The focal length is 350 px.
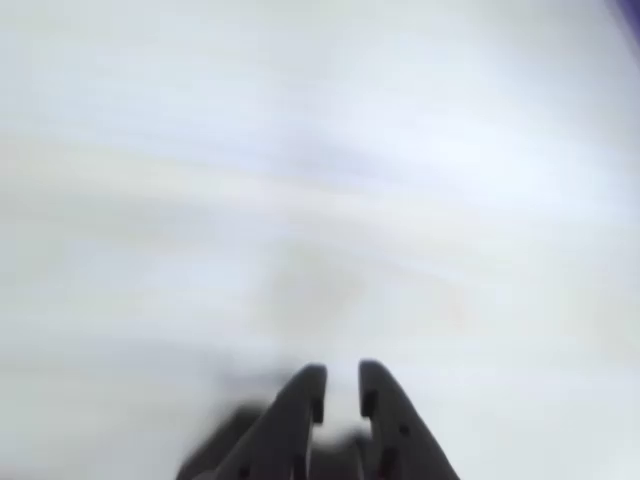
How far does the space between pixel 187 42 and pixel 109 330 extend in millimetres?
145

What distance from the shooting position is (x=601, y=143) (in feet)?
0.567

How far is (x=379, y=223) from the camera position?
0.176m

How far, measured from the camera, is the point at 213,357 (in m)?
0.180

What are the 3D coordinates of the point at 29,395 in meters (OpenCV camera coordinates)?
(-0.134, 0.068, 0.176)

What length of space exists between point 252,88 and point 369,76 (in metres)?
0.057

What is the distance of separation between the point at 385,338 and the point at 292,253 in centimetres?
6.6

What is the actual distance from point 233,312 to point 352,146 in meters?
0.103

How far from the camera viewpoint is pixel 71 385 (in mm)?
177

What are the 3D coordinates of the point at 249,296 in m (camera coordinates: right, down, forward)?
(-0.022, 0.017, 0.178)

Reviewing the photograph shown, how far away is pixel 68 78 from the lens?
16.3cm

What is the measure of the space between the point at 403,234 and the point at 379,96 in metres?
0.068

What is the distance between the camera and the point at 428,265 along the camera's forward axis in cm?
17.9

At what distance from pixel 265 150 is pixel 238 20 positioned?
2.36 inches

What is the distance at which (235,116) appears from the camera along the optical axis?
0.550 feet

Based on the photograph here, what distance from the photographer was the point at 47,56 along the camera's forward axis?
162mm

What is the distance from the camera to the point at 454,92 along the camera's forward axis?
0.170 meters

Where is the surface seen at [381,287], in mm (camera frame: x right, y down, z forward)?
(46, 13, 180)
